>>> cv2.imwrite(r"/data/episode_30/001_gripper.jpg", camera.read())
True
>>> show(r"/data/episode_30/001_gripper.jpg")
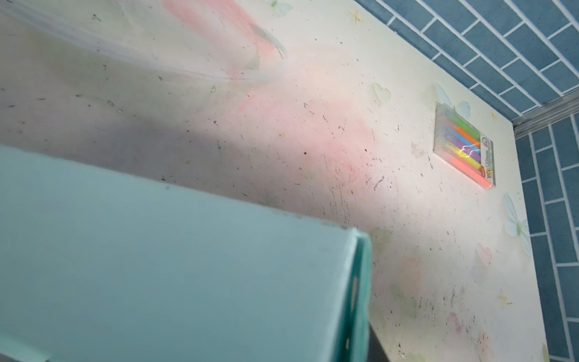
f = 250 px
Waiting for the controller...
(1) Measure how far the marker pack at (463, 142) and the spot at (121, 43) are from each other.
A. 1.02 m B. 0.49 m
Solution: B. 0.49 m
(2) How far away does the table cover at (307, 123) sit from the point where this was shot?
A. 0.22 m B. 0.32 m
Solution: B. 0.32 m
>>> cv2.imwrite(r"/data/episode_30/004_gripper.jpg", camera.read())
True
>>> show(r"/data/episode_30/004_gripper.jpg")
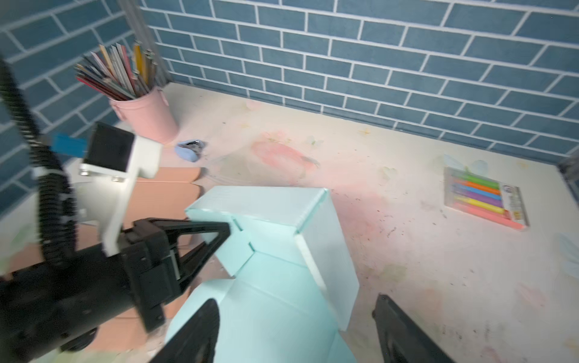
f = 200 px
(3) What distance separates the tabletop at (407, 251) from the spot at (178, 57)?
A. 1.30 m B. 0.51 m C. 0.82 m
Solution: C. 0.82 m
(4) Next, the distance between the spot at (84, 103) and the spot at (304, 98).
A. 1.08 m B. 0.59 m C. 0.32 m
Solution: B. 0.59 m
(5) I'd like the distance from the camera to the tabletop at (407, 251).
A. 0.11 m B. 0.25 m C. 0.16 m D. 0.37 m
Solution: D. 0.37 m
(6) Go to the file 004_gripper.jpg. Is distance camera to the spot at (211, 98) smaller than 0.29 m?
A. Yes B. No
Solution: B. No
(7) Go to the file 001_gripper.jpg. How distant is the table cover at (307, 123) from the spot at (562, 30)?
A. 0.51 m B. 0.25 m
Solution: A. 0.51 m
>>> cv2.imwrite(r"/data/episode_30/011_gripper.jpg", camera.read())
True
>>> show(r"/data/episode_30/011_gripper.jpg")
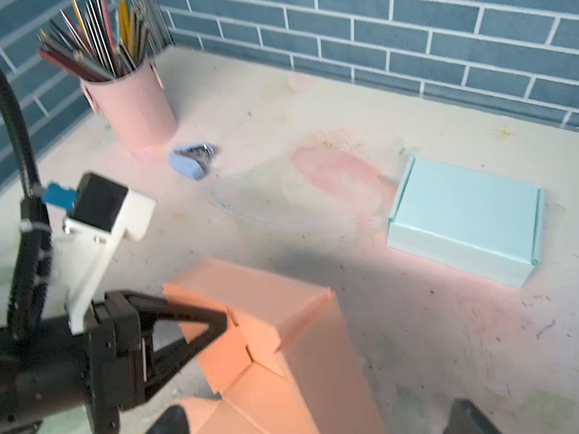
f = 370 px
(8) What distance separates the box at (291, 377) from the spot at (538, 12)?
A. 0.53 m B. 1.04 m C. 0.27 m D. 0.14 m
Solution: A. 0.53 m
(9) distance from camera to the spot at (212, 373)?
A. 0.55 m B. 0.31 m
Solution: B. 0.31 m
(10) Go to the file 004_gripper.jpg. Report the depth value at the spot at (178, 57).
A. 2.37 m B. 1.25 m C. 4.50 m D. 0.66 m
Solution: D. 0.66 m
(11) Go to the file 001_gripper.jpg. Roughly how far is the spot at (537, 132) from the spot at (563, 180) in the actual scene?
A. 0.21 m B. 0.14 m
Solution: B. 0.14 m
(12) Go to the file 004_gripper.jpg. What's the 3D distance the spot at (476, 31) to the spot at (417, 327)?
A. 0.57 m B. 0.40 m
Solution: A. 0.57 m
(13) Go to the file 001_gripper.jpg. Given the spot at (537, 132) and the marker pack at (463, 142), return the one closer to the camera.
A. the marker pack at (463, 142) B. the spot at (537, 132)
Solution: A. the marker pack at (463, 142)
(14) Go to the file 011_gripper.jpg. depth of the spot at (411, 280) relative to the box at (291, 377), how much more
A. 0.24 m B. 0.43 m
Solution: A. 0.24 m
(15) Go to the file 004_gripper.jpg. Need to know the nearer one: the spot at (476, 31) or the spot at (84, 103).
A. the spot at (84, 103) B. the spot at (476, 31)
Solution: B. the spot at (476, 31)
